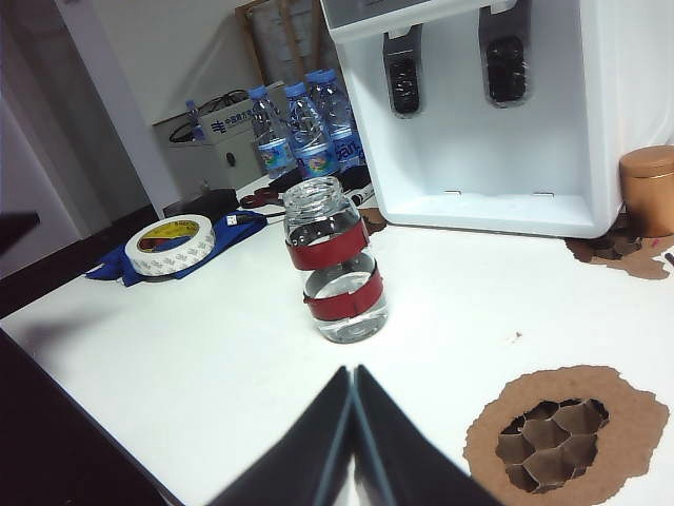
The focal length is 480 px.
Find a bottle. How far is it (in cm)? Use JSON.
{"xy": [312, 147], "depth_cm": 76.6}
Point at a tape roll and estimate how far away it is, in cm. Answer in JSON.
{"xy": [151, 263], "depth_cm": 63.3}
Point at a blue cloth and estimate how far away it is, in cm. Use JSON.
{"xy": [116, 268], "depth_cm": 70.9}
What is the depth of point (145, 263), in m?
0.635
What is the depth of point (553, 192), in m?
0.475
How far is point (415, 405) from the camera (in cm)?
32.1
